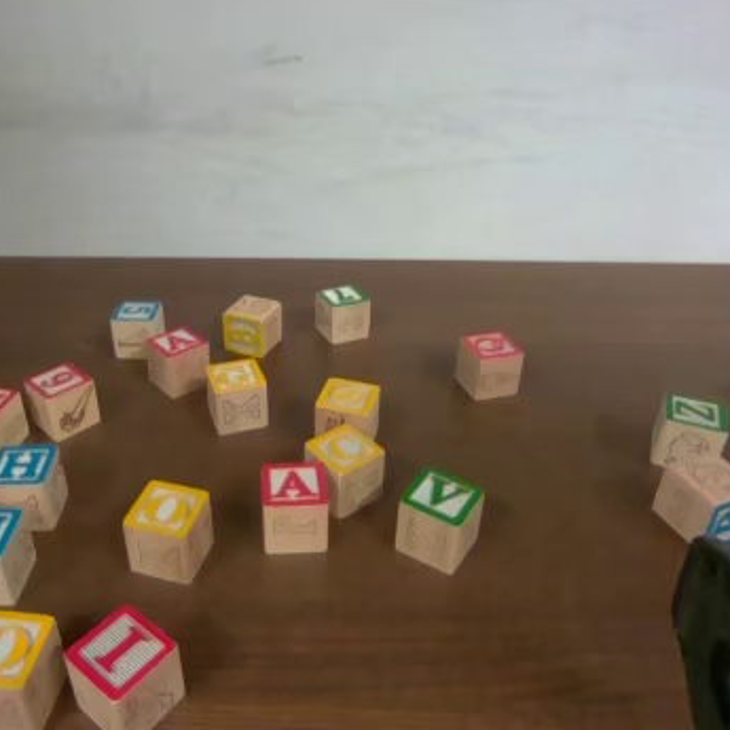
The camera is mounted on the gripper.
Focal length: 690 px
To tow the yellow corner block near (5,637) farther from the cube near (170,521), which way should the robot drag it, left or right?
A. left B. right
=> A.
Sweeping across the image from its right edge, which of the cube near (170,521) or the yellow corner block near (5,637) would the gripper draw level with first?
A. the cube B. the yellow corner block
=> A.
